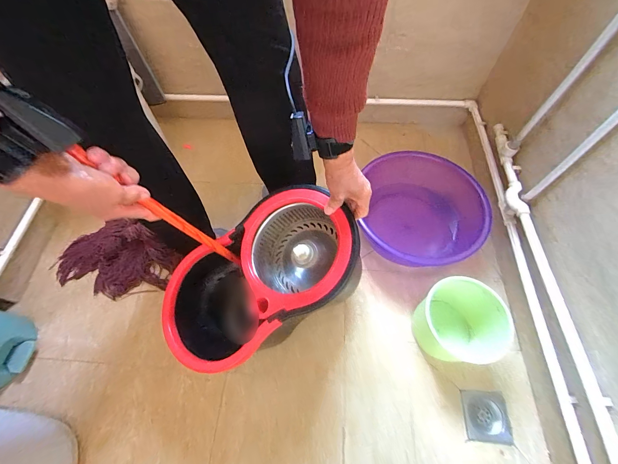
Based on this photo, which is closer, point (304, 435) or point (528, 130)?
point (304, 435)

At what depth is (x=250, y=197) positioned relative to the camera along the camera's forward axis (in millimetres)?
970

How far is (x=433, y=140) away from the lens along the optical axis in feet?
3.526

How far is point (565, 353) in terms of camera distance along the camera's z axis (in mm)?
547

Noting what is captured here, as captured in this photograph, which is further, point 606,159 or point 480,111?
point 480,111

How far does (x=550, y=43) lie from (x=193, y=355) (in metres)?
1.063

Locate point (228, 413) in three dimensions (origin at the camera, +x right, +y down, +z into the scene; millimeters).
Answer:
(-188, 423, 657)

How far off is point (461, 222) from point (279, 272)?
0.584m

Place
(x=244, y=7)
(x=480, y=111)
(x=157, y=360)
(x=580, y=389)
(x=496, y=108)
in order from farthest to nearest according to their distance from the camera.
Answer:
(x=480, y=111), (x=496, y=108), (x=157, y=360), (x=580, y=389), (x=244, y=7)

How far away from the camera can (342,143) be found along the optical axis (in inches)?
16.47

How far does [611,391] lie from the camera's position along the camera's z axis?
1.534 feet

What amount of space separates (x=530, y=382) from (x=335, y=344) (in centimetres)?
45.0

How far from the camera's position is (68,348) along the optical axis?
0.730m

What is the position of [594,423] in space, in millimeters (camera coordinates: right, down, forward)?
(490, 328, 481)

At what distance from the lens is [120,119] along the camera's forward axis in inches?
18.34

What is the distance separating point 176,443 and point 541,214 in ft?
3.275

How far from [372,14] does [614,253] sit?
1.908ft

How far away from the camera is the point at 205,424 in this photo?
64.7 cm

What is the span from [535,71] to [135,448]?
1.318 metres

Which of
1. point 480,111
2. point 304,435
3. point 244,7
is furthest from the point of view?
point 480,111

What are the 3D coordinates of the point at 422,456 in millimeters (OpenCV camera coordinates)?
(240, 476, 596)

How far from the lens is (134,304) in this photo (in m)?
0.787

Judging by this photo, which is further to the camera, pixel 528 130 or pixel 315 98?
pixel 528 130
